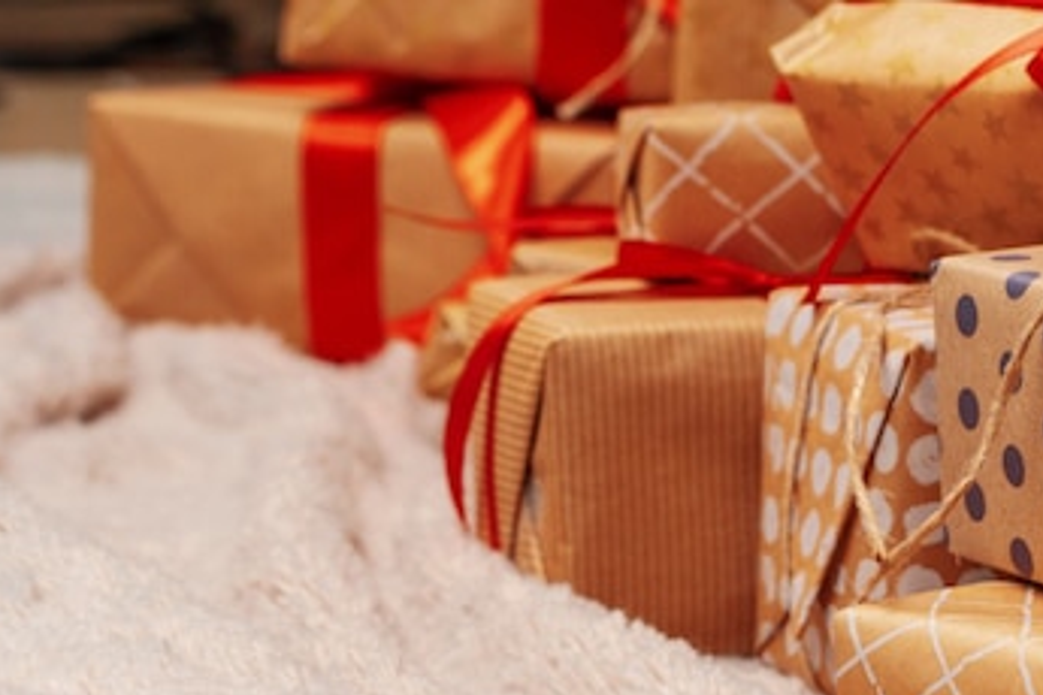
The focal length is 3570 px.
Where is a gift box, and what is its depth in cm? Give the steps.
Location: (318, 200)
Edges: (95, 219), (609, 176)
Apparent size = sqrt((609 - 95)**2 + (219 - 176)**2) = 516 px
True size ~ 27.9 cm
Distance from the camera = focal length * true size / apparent size = 3570 * 27.9 / 516 = 193.0 cm
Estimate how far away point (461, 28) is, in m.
1.864
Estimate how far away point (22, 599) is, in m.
1.402
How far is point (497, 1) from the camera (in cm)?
185.1
